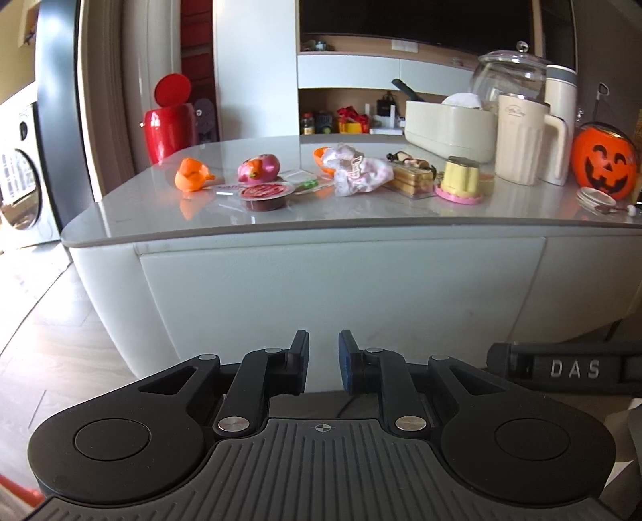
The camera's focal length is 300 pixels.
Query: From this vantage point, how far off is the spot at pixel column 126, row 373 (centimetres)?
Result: Around 54.6 centimetres.
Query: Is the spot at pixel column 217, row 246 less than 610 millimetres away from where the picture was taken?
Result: Yep.
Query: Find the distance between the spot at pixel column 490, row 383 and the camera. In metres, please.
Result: Around 0.073 metres.
